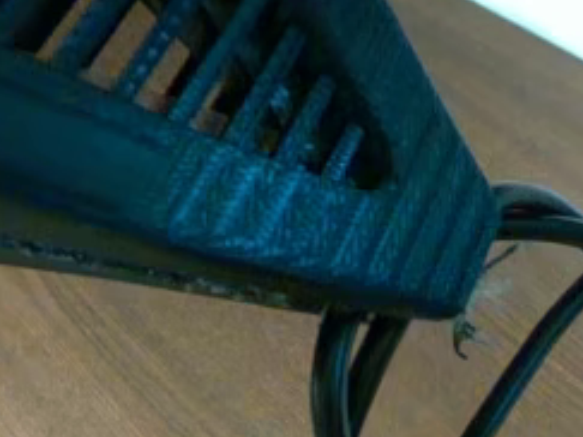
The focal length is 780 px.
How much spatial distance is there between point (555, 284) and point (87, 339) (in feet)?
0.937

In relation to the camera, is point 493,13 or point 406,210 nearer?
point 406,210

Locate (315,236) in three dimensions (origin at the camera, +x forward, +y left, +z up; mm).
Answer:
(69, -2, -2)

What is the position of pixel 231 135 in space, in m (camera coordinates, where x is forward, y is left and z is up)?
(0.067, 0.005, 0.007)

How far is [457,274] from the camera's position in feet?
0.261

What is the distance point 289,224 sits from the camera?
0.219 ft

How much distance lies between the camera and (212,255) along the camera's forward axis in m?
0.062

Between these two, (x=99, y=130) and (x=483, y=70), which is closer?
(x=99, y=130)

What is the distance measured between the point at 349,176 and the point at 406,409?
370 mm

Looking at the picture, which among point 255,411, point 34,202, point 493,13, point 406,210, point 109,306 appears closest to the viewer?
point 34,202

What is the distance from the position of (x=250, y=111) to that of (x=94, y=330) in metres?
0.428

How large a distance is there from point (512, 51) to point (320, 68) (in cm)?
57.2

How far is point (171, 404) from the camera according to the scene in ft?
1.435

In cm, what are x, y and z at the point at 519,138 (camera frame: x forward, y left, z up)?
(54.9, -16.1, 5.6)

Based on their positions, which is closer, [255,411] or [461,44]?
[255,411]

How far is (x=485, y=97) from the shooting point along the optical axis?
1.893 feet

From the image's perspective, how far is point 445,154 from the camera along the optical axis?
0.262 feet

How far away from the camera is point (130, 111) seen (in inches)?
2.28

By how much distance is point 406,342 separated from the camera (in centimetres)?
45.1

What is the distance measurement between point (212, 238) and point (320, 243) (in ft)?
0.037

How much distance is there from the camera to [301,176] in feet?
0.225

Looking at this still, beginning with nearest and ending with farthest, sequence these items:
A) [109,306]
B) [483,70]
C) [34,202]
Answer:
[34,202]
[109,306]
[483,70]
